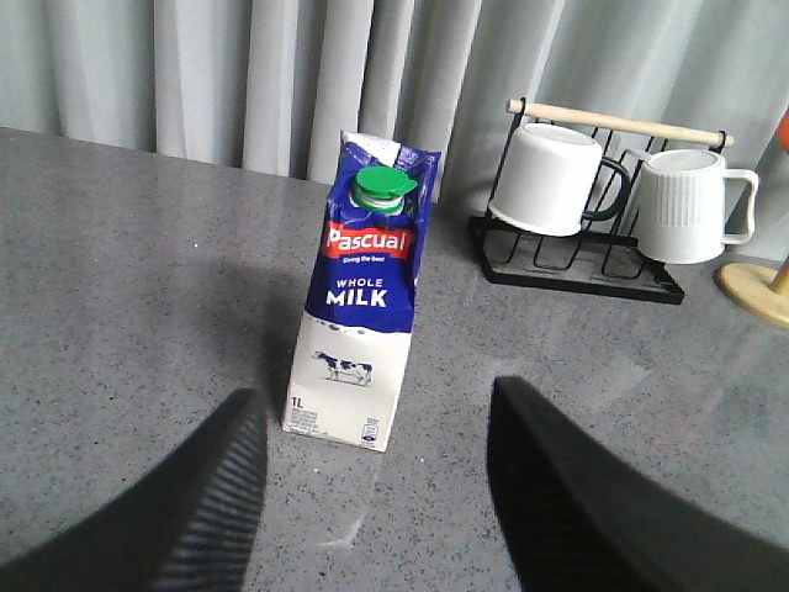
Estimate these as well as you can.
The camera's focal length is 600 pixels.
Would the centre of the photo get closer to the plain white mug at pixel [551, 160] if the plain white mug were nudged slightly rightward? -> No
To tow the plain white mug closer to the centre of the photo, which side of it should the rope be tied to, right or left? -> Left
